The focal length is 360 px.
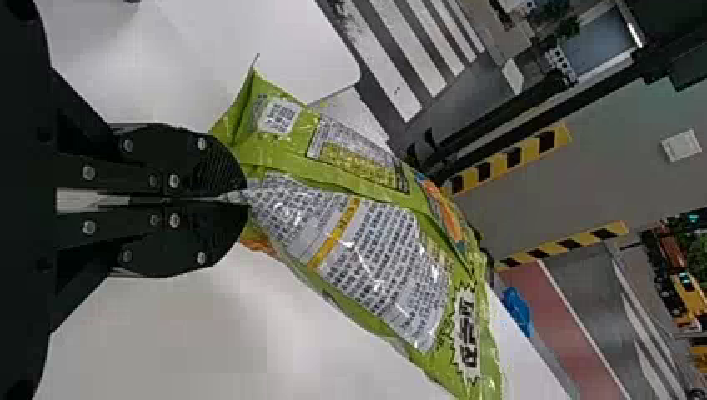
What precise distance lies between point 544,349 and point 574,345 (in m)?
0.784

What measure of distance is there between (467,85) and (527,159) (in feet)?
7.144

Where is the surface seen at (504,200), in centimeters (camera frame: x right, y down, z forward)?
(88.9, 1.5, 221.4)

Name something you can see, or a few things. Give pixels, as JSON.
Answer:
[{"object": "green snack bag", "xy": [359, 250]}]

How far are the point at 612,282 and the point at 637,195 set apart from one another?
4499mm

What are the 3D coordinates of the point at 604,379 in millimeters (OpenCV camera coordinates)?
(2225, 1643, 3257)

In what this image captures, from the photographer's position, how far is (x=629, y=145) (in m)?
1.812

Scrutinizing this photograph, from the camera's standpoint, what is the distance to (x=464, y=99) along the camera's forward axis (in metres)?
3.637

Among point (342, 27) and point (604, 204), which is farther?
point (342, 27)

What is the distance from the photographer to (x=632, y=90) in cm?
180.4

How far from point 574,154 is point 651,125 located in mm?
344

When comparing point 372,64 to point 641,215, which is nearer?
point 641,215

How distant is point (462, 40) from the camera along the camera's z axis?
15.271 ft

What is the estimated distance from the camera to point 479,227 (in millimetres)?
2353

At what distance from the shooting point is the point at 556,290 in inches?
128.20

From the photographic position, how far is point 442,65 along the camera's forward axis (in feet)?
11.582

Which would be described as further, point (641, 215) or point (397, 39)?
point (397, 39)

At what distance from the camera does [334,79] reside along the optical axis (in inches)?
18.86
